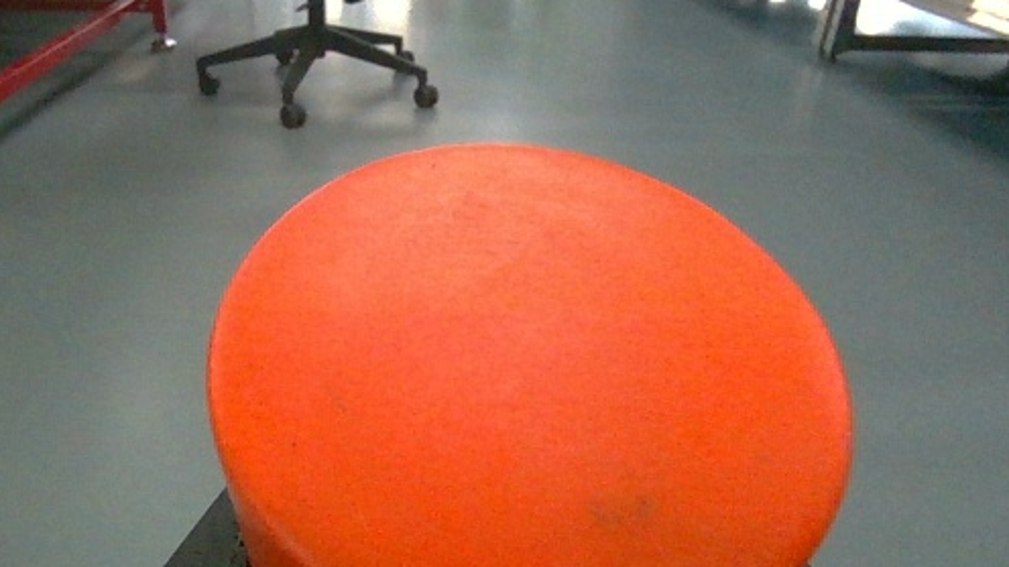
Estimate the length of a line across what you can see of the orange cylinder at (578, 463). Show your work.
Physical size ~ 4.7 cm
Edge pixels: (222, 463), (849, 463)
Size in pixels = 849 - 222 = 627 px
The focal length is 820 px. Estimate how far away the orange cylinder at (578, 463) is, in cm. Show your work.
Distance = focal length * physical size / size in pixels = 820 * 4.7 / 627 = 6.1 cm
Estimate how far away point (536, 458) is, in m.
0.06
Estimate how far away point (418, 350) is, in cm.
6.2
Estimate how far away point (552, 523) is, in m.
0.06
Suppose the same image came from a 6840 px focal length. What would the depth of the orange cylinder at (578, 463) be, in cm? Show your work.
Distance = focal length * physical size / size in pixels = 6840 * 4.7 / 627 = 51.3 cm
